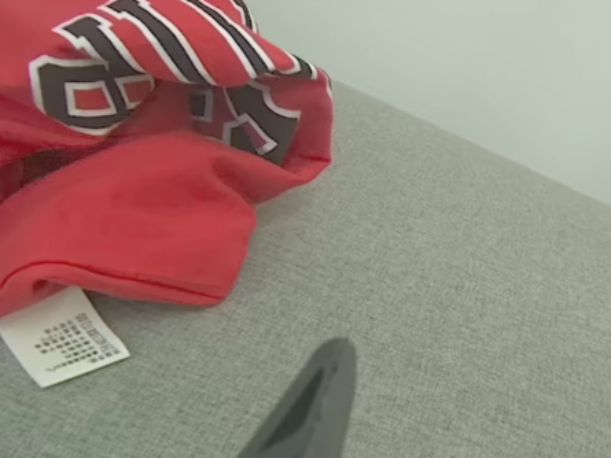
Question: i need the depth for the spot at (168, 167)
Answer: Approx. 24.5 cm

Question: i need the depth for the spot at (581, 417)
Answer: Approx. 23.8 cm

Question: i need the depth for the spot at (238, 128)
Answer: Approx. 27.7 cm

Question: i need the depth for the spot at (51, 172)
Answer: Approx. 24.6 cm

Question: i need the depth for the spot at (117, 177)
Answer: Approx. 23.7 cm

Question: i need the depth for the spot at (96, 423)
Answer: Approx. 20.9 cm

